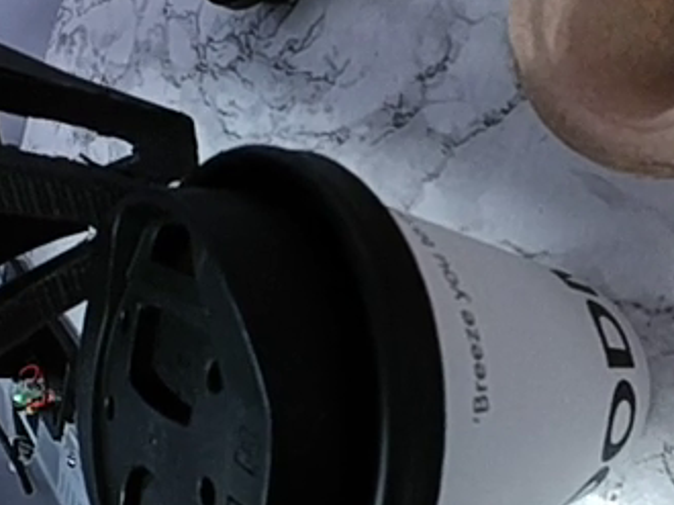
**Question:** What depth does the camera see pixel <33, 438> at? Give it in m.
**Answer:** 0.514 meters.

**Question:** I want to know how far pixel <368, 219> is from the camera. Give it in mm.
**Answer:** 104 millimeters.

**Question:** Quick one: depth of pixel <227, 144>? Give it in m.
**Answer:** 0.332 meters.

